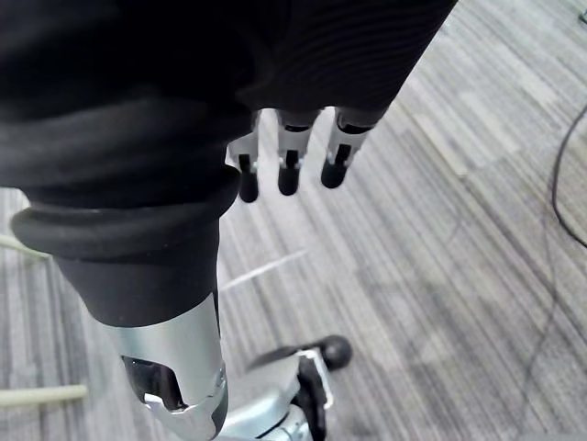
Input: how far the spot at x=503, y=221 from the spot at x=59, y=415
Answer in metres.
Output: Approx. 0.944 m
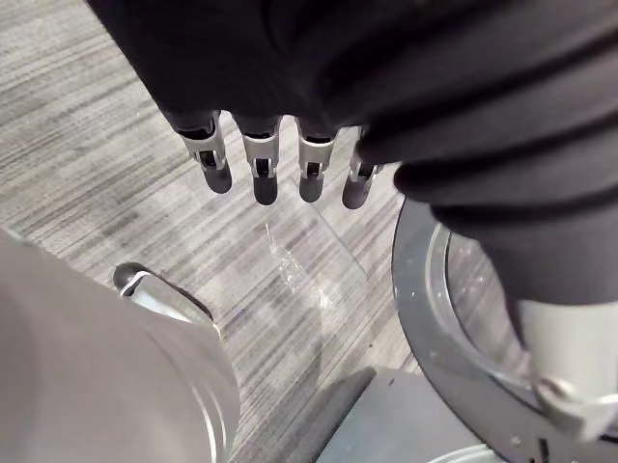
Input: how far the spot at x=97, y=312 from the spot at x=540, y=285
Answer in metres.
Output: Approx. 0.177 m
